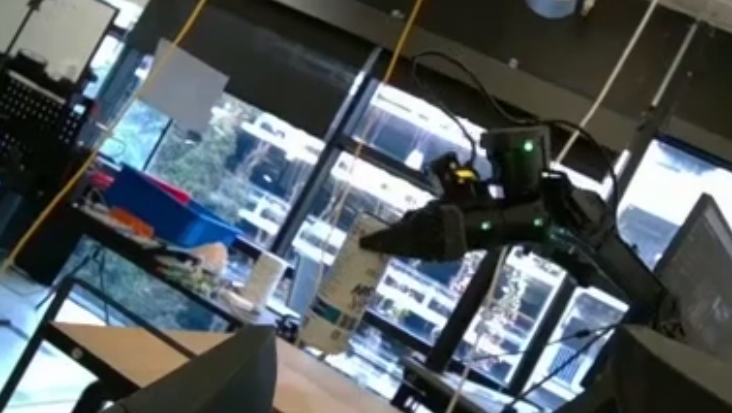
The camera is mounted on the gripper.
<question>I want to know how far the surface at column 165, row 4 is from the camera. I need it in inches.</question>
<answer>About 154.8 in</answer>
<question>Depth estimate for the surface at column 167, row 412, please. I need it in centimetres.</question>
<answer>About 7.2 cm</answer>
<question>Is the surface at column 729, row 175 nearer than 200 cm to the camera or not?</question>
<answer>No</answer>
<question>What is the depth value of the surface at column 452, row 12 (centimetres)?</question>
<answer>About 357.3 cm</answer>
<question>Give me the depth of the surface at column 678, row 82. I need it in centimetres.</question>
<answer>About 325.4 cm</answer>
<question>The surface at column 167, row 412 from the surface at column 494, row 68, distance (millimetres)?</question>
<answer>About 3561 mm</answer>
